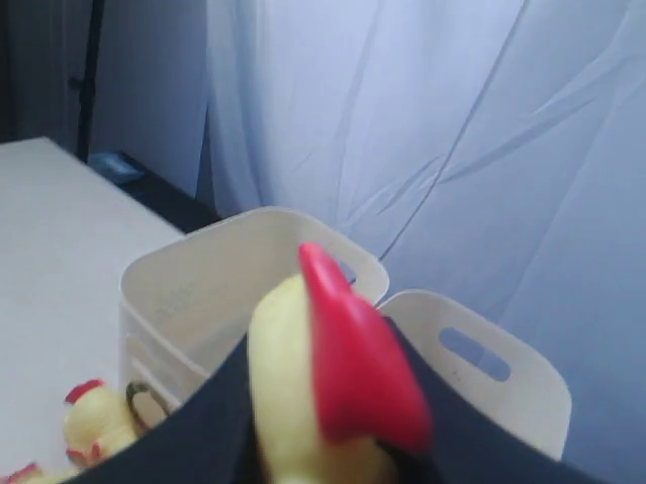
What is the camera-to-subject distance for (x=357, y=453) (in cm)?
7.4

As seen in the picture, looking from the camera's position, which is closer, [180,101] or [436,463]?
[436,463]

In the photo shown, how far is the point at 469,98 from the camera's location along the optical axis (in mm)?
585

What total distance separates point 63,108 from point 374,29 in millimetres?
1243

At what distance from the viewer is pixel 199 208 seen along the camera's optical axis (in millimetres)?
1175

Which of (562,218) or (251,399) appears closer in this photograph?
(251,399)

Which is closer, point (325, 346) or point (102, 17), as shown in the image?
point (325, 346)

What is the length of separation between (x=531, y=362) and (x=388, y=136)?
0.34m

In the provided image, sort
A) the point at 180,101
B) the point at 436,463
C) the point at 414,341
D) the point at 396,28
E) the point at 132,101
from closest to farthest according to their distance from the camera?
the point at 436,463 → the point at 414,341 → the point at 396,28 → the point at 180,101 → the point at 132,101

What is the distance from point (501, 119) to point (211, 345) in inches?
16.56

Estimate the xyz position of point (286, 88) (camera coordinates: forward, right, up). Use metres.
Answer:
(0.771, -0.057, 0.241)

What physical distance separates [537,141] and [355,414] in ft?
1.82

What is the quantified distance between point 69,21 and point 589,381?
4.885 feet

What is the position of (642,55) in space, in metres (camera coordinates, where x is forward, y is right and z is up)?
(0.472, 0.304, 0.178)

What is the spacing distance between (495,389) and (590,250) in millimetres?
194

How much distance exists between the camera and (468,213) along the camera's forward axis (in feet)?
2.08

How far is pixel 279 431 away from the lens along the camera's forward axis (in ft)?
0.25

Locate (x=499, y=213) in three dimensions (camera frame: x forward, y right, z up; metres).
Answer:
(0.610, 0.216, 0.035)

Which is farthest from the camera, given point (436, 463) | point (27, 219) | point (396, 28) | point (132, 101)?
point (132, 101)

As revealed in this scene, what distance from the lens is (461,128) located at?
0.60 metres

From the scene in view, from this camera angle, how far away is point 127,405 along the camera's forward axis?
1.457ft

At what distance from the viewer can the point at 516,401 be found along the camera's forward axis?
1.612ft

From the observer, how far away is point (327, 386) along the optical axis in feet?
0.24
